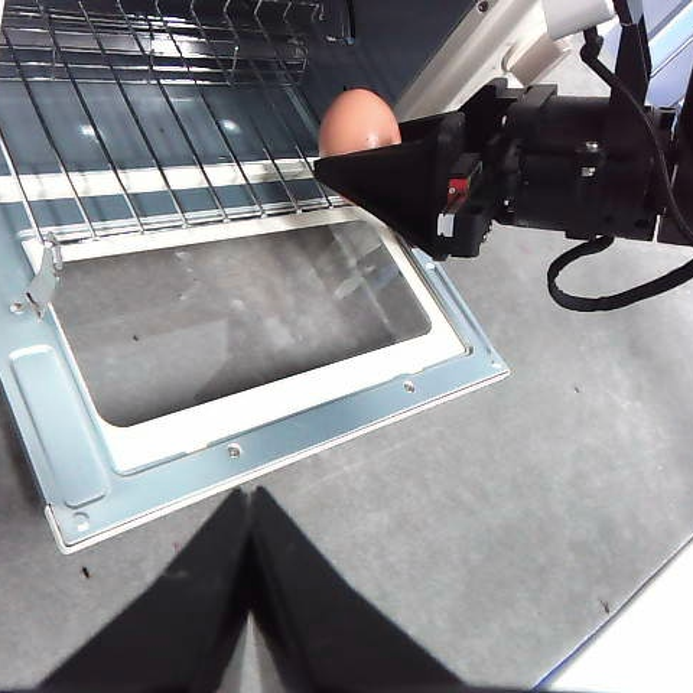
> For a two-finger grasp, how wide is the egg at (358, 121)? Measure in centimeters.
Probably around 4.2 cm.
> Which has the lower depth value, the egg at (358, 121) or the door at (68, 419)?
The door is closer to the camera.
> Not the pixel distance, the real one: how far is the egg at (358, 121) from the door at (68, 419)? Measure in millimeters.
Just about 230 mm.
